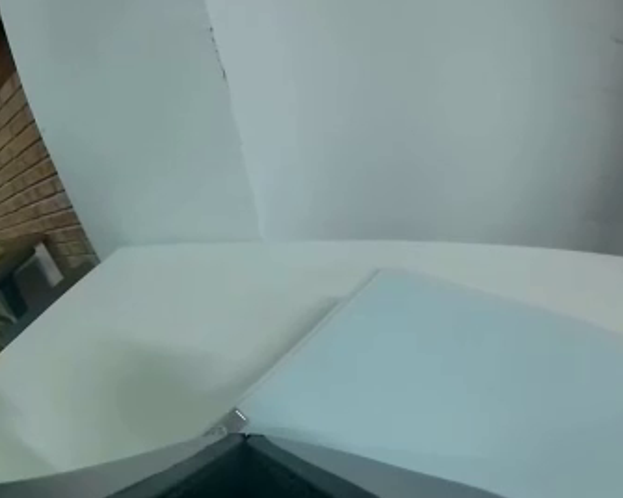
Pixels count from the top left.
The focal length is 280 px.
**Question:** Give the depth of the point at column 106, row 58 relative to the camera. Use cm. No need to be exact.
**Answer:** It's about 29cm away.

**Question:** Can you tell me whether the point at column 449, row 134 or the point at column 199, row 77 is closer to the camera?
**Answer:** The point at column 199, row 77 is closest.

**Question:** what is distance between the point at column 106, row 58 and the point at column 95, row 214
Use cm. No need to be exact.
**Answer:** approx 28cm

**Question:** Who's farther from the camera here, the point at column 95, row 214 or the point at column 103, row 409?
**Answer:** I'd go with the point at column 95, row 214.

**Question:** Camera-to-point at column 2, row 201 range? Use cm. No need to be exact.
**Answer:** Estimated at 74cm.

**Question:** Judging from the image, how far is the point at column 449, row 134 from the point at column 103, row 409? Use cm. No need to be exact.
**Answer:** That's roughly 58cm.

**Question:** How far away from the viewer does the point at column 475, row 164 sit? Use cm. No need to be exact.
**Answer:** It's about 46cm away.

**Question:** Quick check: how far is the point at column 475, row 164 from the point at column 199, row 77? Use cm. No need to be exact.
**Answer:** It comes to 43cm.

